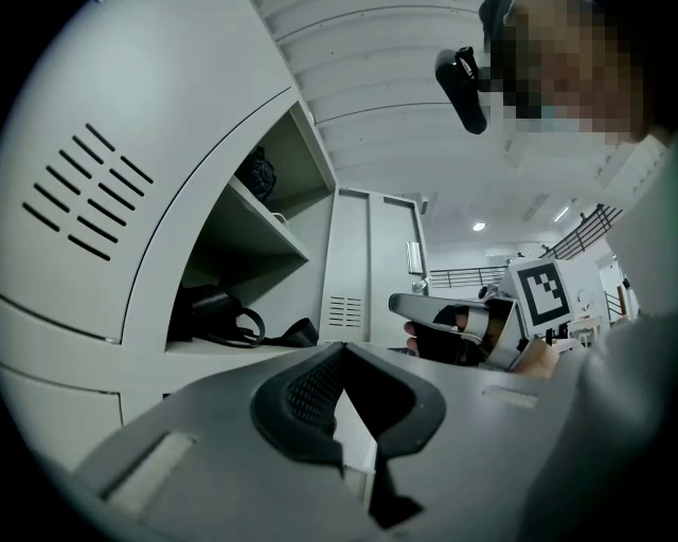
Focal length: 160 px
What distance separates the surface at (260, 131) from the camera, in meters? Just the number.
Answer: 0.146
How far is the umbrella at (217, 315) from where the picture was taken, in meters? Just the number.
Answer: 0.153
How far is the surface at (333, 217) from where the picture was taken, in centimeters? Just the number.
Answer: 39.0
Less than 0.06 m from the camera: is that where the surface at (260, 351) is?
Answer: No.
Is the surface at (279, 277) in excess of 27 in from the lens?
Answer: No.
